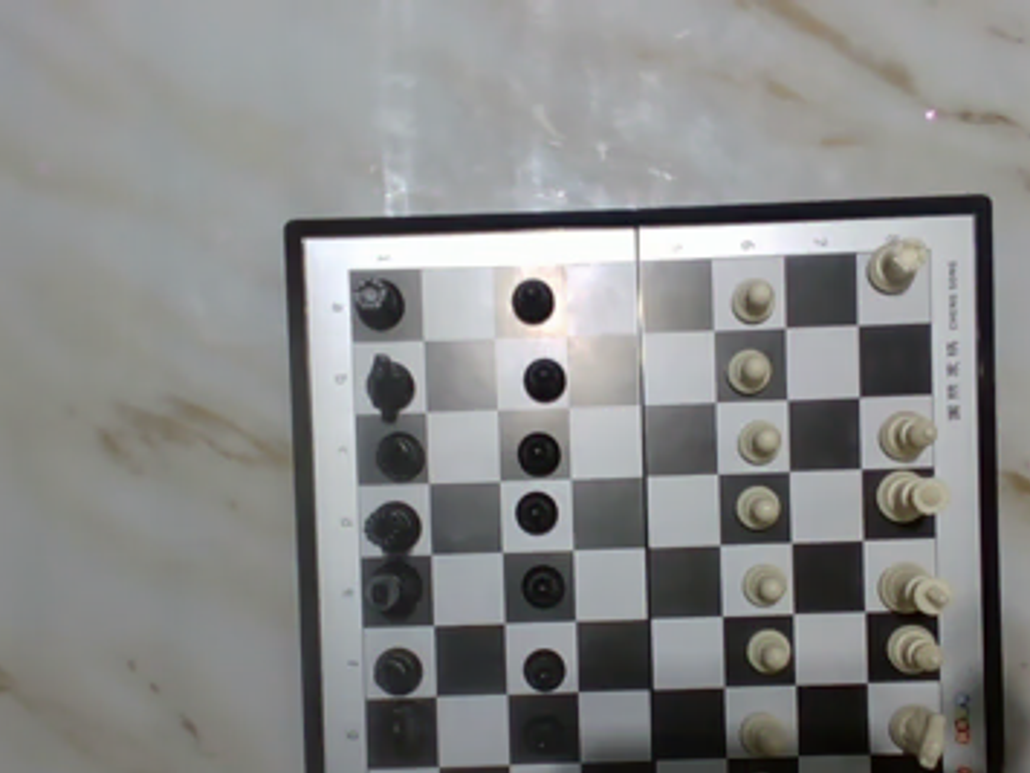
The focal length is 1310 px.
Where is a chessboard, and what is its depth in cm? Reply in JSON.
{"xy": [643, 406], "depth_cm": 40.8}
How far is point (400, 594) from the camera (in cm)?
40.7
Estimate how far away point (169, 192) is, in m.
0.422
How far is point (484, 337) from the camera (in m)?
0.408
